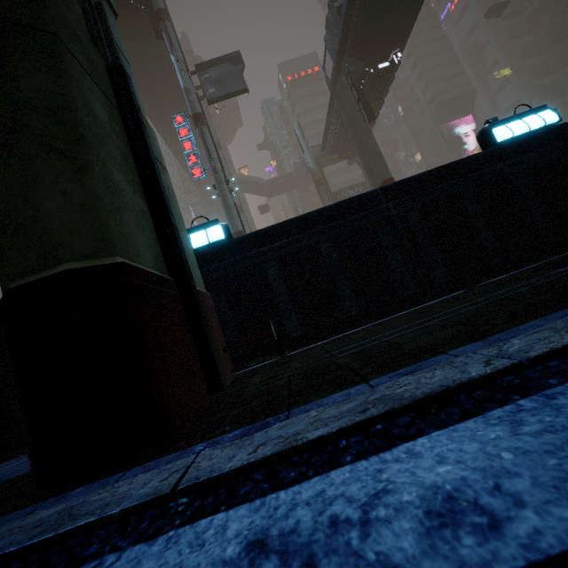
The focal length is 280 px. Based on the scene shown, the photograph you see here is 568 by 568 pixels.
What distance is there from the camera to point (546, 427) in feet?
2.06

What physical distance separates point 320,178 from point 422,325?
35.5m

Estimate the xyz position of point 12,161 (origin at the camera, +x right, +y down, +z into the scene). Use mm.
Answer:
(-1662, -748, 1741)

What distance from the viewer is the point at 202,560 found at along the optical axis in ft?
1.95

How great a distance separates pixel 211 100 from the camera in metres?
21.3

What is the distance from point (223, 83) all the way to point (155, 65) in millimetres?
12869

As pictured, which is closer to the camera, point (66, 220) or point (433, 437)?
point (433, 437)

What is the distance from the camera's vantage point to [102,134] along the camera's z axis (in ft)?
7.27

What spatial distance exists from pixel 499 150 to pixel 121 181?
563 cm

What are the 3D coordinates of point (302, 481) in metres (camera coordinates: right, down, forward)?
(0.05, 0.56, 0.81)

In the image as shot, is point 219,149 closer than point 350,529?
No

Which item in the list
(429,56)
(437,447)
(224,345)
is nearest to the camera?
(437,447)

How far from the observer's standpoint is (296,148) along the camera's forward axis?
6331 cm

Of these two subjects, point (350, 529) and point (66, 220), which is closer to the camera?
point (350, 529)

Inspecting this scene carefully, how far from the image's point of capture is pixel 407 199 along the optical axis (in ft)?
14.7

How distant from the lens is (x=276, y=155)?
63094 mm

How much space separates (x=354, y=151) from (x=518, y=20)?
82821mm

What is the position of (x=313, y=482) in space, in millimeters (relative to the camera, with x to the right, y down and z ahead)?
(82, 549, 786)

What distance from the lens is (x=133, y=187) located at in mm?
2463

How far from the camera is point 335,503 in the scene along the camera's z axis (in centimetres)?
63

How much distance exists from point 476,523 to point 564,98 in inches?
4139

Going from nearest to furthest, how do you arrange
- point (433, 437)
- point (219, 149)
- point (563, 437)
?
1. point (563, 437)
2. point (433, 437)
3. point (219, 149)

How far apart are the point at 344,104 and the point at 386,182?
22.2 feet
